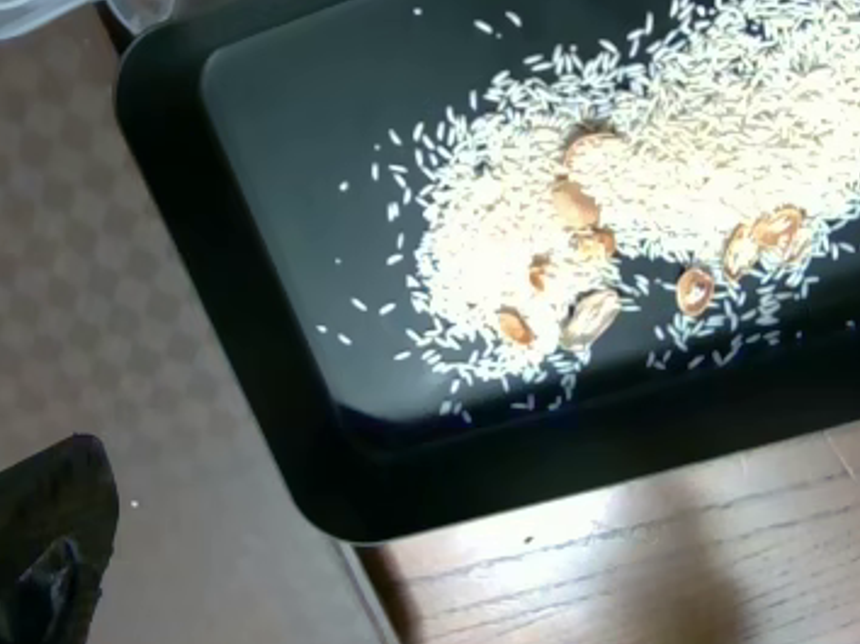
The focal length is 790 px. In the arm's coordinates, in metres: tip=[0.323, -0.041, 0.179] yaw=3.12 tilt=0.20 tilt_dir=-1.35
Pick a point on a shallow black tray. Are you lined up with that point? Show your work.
Shallow black tray: pixel (266, 88)
Spot straight below the gripper: (522, 195)
Gap right in the picture ≈ -0.090 m
Gap up in the picture ≈ 0.036 m
Picture right, in the arm's axes = (cos(yaw), sin(yaw)) = (cos(3.12), sin(3.12)) = (-1.000, 0.022)
Picture up, in the arm's axes = (-sin(yaw), cos(yaw)) = (-0.022, -1.000)
Move = gap right × picture right + gap up × picture up = -0.090 × (-1.000, 0.022) + 0.036 × (-0.022, -1.000) = (0.089, -0.038) m
New position = tip + move = (0.323, -0.041) + (0.089, -0.038) = (0.412, -0.079) m
Length of the move = √(0.089² + (-0.038)²) = 0.097 m
Lined up (within 0.02 m)? 0.097 ≥ 0.02, so no
